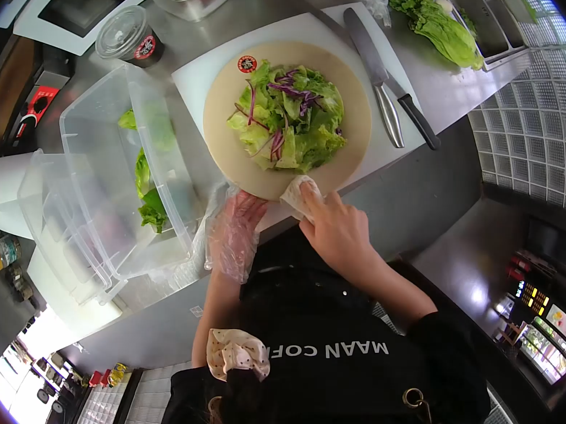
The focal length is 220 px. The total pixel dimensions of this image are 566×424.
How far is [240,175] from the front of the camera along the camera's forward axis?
13.05 inches

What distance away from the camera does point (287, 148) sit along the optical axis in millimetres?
293

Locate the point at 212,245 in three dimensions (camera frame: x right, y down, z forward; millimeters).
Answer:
(-95, 46, 291)

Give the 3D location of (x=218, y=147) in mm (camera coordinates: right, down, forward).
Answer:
(-97, -97, 316)

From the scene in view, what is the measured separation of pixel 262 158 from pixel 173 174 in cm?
16.4

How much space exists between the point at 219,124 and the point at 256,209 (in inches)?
5.77

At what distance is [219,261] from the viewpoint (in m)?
0.286

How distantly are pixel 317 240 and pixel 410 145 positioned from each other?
27.5cm

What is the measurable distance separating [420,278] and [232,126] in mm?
1182

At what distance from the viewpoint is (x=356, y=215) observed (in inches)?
11.09

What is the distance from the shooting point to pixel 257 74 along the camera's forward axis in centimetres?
28.8

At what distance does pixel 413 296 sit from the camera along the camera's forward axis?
264 millimetres

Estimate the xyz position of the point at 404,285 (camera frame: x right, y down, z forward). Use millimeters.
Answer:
(168, 103, 263)

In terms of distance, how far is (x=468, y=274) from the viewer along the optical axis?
141.2cm

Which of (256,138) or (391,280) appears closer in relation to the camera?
(391,280)

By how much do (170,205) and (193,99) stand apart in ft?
0.594

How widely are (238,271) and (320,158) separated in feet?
0.676

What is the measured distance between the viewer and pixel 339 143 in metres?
0.335

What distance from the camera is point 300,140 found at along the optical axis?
30.7 centimetres
